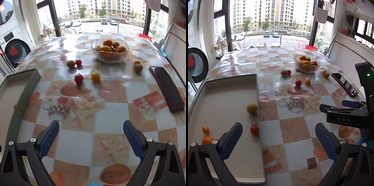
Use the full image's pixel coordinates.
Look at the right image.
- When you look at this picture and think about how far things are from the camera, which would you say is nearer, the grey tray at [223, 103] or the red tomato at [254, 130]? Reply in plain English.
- That would be the red tomato.
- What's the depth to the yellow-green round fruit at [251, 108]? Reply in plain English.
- Depth: 198 mm.
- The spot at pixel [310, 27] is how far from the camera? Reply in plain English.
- Its depth is about 1552 mm.
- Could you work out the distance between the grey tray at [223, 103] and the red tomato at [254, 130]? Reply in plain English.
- Around 139 mm, point to point.
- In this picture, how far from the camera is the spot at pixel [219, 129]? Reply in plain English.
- Looks like 165 mm.
